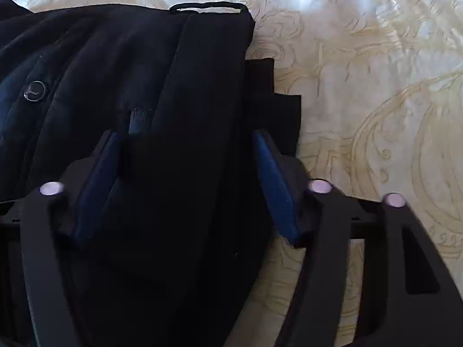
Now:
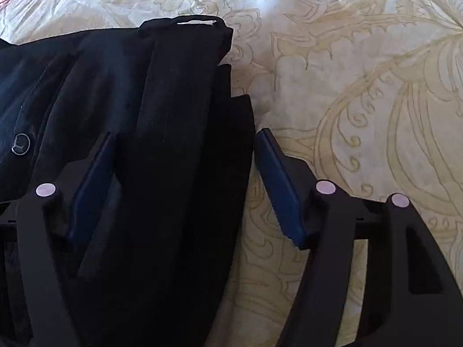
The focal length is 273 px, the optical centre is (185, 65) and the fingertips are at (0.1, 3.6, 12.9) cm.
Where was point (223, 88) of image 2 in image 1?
[262, 84]
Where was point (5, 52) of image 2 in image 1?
[19, 18]
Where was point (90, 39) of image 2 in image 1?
[112, 15]
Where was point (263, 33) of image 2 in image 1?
[307, 37]
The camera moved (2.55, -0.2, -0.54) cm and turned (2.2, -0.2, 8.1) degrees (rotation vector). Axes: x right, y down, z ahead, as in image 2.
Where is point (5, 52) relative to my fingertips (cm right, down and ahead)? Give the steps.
In image 1: (19, 18)
Lens distortion: too large to triangulate
Depth ≈ 20.9 cm
Right of the camera ≈ -16.4 cm
Down from the camera ≈ -1.1 cm
From the fingertips = (right, down, depth) − fingertips = (-16.4, -1.1, 20.9) − (0.1, 3.6, 12.9) = (-16.5, -4.7, 8.0) cm
Between the fingers? no
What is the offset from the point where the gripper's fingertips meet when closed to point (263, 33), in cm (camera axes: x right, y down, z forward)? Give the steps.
In image 1: (307, 37)
Lens distortion: too large to triangulate
Depth ≈ 16.9 cm
Right of the camera ≈ 5.0 cm
Down from the camera ≈ -2.0 cm
From the fingertips = (right, down, depth) − fingertips = (5.0, -2.0, 16.9) − (0.1, 3.6, 12.9) = (4.9, -5.6, 4.0) cm
Between the fingers? no
